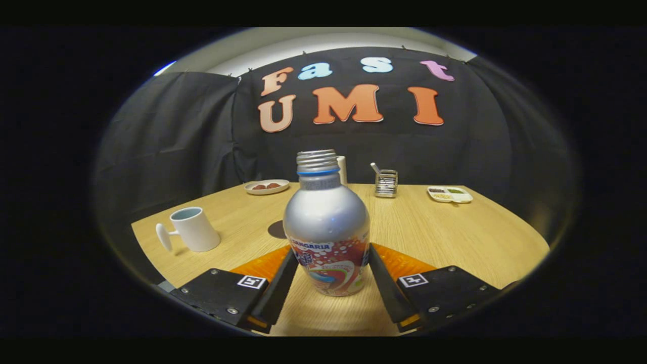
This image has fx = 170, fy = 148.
the dark round coaster located at (276, 230) z distance from camera:
33 cm
the white cup located at (194, 228) z distance from camera:
21 cm
the silver juice bottle located at (326, 223) z distance from camera:
10 cm
the small metal holder located at (385, 183) z distance from camera:
55 cm
the divided white tray located at (449, 194) z distance from camera:
47 cm
the wooden worktop located at (430, 233) z distance from camera:
28 cm
z offset the spot at (313, 74) from the spot at (281, 219):
37 cm
